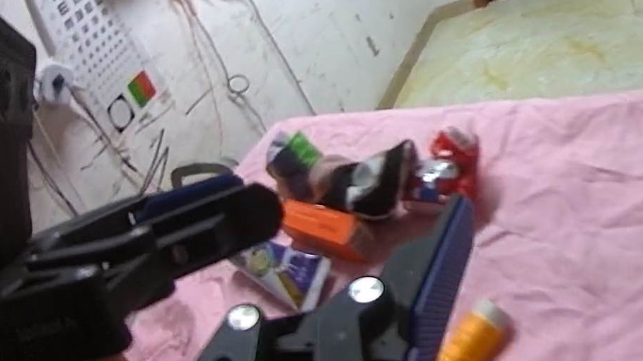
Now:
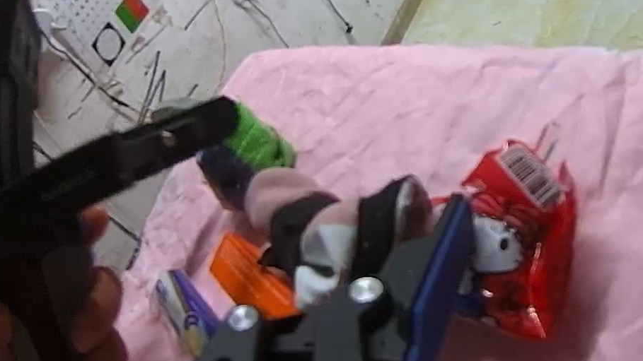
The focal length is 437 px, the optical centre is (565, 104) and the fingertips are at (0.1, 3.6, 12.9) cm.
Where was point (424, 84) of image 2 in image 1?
[407, 125]
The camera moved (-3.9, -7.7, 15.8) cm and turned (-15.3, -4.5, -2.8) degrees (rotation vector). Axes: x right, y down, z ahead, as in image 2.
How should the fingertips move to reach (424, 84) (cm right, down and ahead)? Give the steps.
In image 1: (407, 125)
Lens distortion: small
Corrected for the turn = (407, 125) rotated by (15.3, 4.5, 2.8) degrees = (444, 1)
Shift in y = 1 − 84 = -83 px
Pixels from centre = 1 − 104 = -103 px
Depth = (focal length × move down − pixels from centre × move ahead) / shift = (437 × (-7.7) − (-103) × 15.8) / (-83) = (-3364.9 − (-1627.4)) / (-83) = -1737.5 / (-83) = 20.9 cm
Right of the camera ≈ -7.0 cm
Down from the camera ≈ -1.0 cm
From the fingertips = (right, down, depth) − fingertips = (-7.0, -1.0, 20.9) − (0.1, 3.6, 12.9) = (-7.1, -4.6, 8.0) cm
Between the fingers? no
